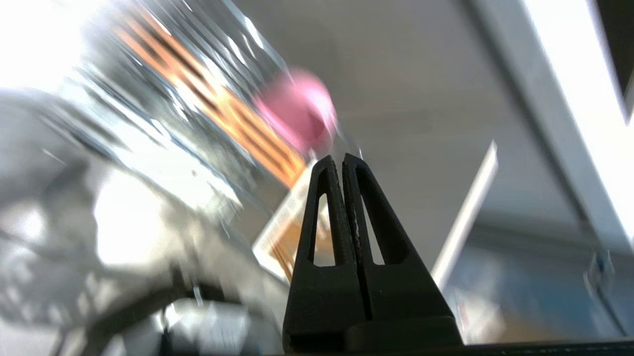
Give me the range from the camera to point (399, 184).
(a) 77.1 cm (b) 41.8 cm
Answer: (b) 41.8 cm
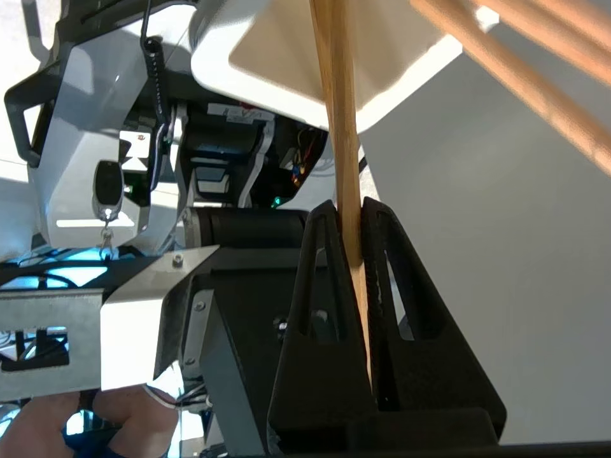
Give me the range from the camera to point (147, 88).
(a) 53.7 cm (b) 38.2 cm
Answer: (a) 53.7 cm
